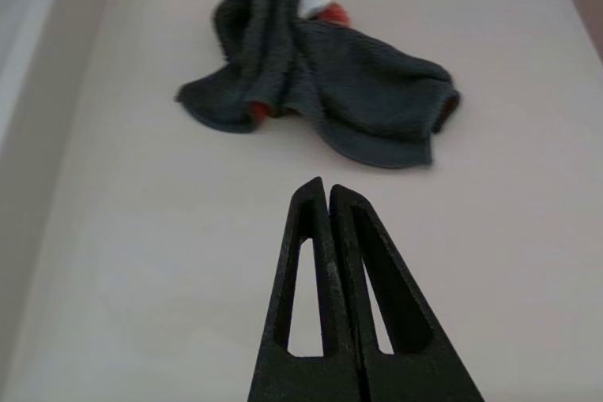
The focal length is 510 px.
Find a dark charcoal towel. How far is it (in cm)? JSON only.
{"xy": [372, 93], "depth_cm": 32.4}
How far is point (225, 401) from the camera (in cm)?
25.0
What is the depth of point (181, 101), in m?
0.34
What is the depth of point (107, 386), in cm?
25.5
